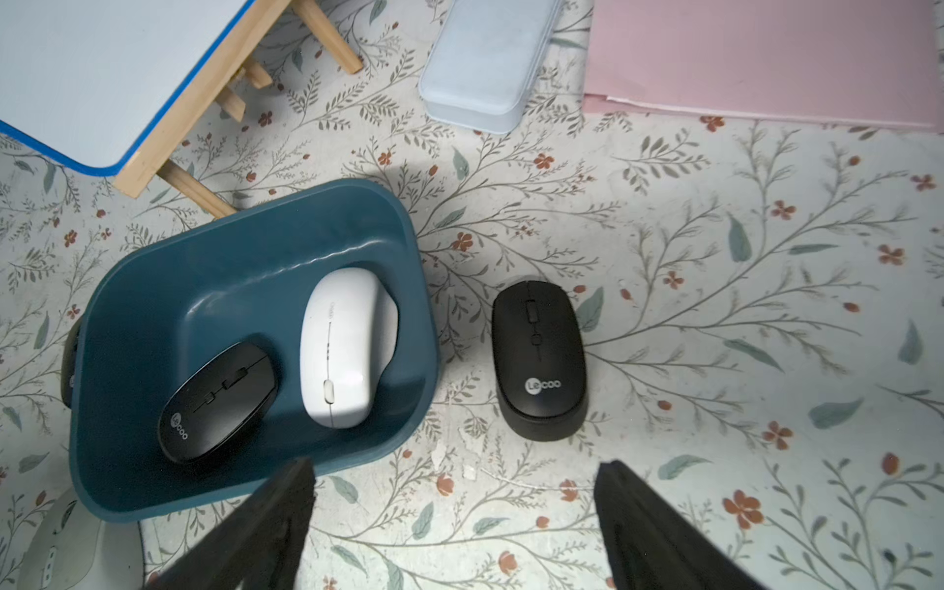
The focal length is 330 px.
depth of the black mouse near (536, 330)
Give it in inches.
8.5 in
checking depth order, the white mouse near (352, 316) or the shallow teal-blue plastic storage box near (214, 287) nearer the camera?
the white mouse
